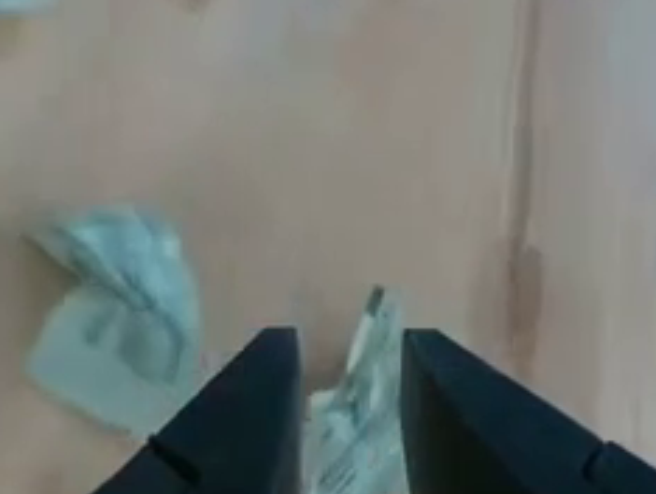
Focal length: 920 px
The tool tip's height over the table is 7.8 cm.
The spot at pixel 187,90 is 0.0 cm above the table.
